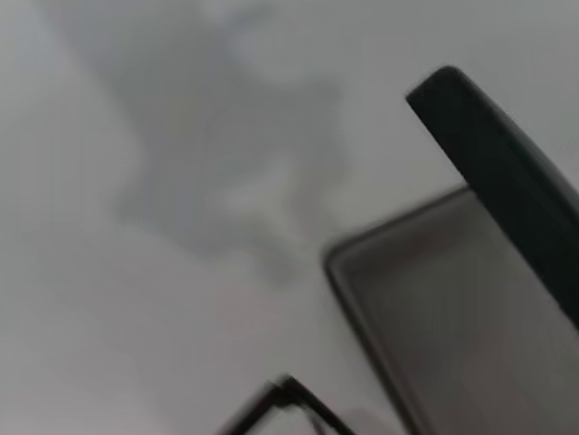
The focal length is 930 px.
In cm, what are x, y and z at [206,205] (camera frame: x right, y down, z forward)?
(-3.0, -0.4, 33.6)

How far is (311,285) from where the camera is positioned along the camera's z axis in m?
0.311

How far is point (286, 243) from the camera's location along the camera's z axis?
1.055 feet

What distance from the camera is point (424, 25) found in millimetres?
360

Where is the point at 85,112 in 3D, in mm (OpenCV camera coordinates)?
(-81, -41, 364)

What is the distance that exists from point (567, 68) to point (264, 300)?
0.446 ft

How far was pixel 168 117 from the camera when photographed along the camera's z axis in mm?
358

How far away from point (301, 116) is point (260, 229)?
5.0 centimetres

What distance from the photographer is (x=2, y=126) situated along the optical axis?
0.365m

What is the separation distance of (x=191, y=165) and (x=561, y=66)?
137 mm

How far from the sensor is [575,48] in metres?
0.342

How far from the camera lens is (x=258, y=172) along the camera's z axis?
0.340m

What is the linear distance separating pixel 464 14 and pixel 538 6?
0.026 m

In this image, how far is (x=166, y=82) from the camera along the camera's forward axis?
364 mm

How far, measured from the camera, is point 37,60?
0.377 m

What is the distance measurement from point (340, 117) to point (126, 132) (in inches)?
3.25

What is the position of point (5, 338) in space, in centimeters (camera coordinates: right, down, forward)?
(-9.9, 4.2, 31.8)

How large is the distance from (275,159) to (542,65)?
0.330ft
